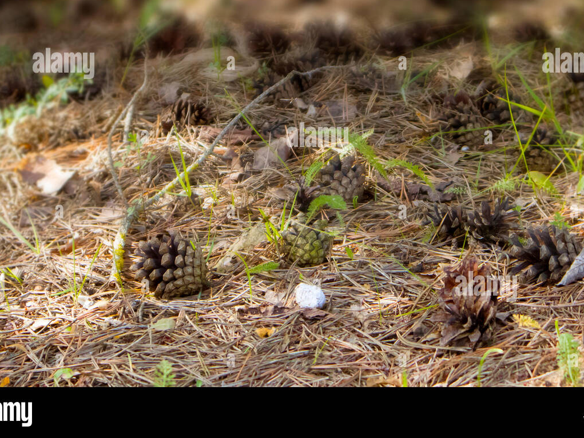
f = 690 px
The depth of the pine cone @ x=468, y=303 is 39 cm.
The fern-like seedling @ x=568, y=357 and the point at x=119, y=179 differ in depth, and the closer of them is the fern-like seedling @ x=568, y=357.
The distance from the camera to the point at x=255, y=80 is 46 cm.
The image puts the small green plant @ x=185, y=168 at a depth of 46 cm.
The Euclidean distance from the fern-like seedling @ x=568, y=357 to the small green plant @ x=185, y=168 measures 26 cm.
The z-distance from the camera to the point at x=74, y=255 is 47 cm.
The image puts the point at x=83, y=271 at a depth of 46 cm.
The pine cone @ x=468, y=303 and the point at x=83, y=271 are 25 cm apart.
